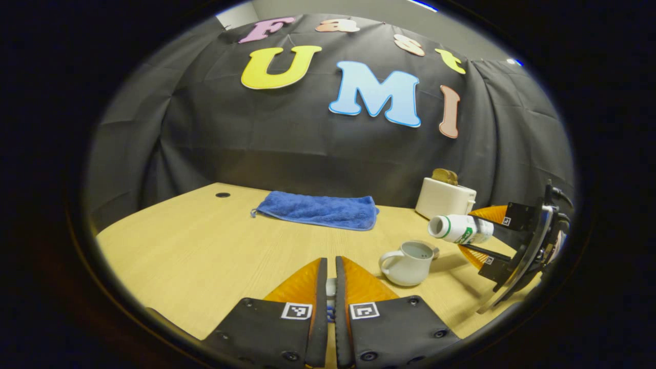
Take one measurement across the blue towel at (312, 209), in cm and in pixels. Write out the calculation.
True span ≈ 37.2 cm
Endpoints: (257, 207), (377, 213)
Span in the image = √((377 - 257)² + (213 - 207)²) = 120 px
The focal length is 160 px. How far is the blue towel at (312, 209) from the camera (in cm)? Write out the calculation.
Distance from the camera = focal length · true span / span in the image = 160 · 37.2 / 120 = 49.6 cm
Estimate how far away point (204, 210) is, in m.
0.39
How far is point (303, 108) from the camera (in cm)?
58.7
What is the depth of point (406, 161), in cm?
63.2
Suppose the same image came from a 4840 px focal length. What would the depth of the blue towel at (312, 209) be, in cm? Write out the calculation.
Distance from the camera = focal length · true span / span in the image = 4840 · 37.2 / 120 = 1500.4 cm
